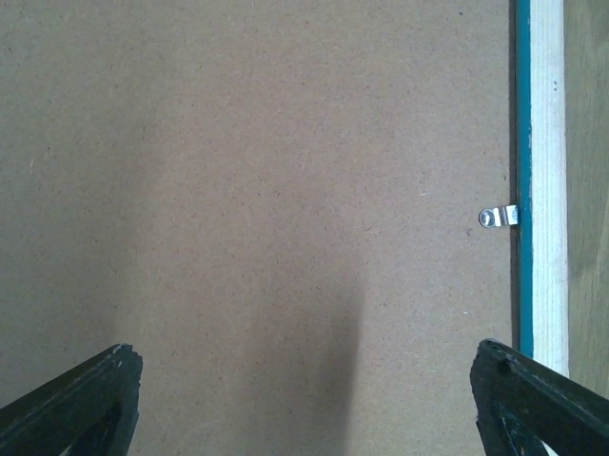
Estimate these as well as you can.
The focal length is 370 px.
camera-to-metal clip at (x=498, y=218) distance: 164 mm
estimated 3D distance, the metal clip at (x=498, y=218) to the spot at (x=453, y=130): 44 mm
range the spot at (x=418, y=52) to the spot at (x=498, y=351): 138 mm
